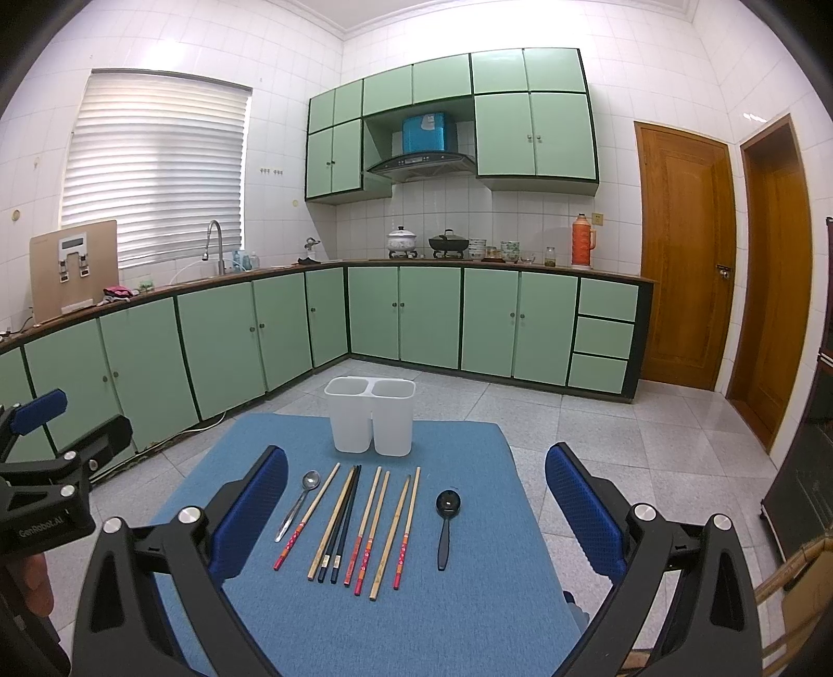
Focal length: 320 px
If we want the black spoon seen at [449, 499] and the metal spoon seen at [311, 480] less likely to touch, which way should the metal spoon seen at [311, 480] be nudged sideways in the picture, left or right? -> left
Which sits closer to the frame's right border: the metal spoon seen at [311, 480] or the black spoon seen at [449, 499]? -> the black spoon
